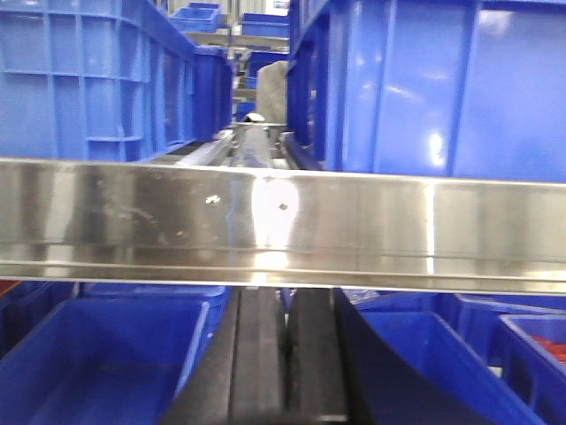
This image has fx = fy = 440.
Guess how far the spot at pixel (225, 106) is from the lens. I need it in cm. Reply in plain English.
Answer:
The estimated depth of the spot at pixel (225, 106) from the camera is 104.7 cm.
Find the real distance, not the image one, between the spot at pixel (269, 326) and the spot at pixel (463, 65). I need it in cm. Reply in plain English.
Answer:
The vector from the spot at pixel (269, 326) to the spot at pixel (463, 65) has a length of 32.1 cm.
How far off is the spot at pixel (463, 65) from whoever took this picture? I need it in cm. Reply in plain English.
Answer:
The spot at pixel (463, 65) is at a depth of 34.9 cm.
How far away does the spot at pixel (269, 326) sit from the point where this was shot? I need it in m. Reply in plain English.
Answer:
The depth of the spot at pixel (269, 326) is 0.097 m.
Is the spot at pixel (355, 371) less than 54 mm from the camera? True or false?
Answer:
False
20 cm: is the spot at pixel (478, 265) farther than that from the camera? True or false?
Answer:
True
